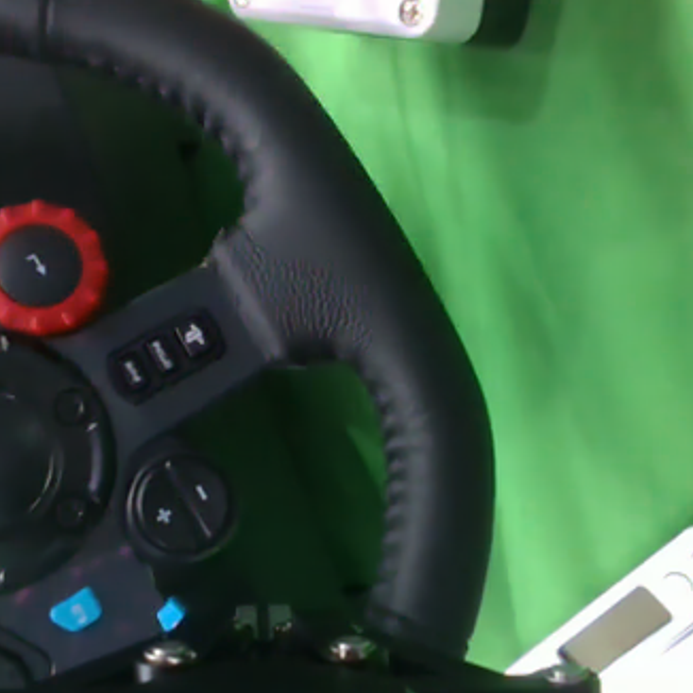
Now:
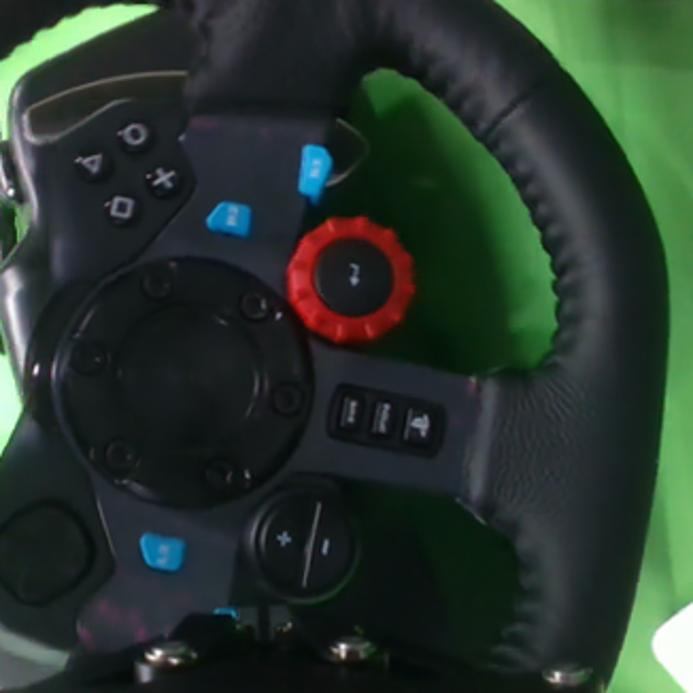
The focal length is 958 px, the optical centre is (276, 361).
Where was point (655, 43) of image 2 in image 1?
[489, 91]
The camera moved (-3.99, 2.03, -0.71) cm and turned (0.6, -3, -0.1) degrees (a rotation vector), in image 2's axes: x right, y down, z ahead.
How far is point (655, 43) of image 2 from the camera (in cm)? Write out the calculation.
Match in image 1: (489, 91)
Lens distortion: small
With the camera's turn undone = (489, 91) rotated by (-0.6, 3, 0.1) degrees = (542, 99)
Parallax in x = 542 - 655 = -113 px
Pixels from centre = 542 - 276 = 266 px
Depth = (focal length * move right - pixels from centre * move ahead) / parallax = (958 * (-3.99) - 266 * (-0.71)) / (-113) = (-3822.42 - (-188.86)) / (-113) = -3633.56 / (-113) = 32.2 cm
